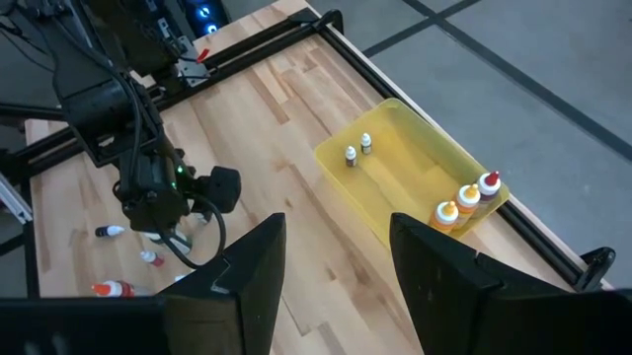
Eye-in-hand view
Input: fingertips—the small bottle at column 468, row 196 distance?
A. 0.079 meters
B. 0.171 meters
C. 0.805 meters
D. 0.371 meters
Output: D. 0.371 meters
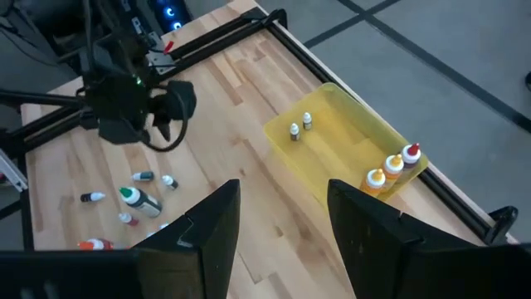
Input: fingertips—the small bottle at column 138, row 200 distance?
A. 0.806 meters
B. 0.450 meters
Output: B. 0.450 meters
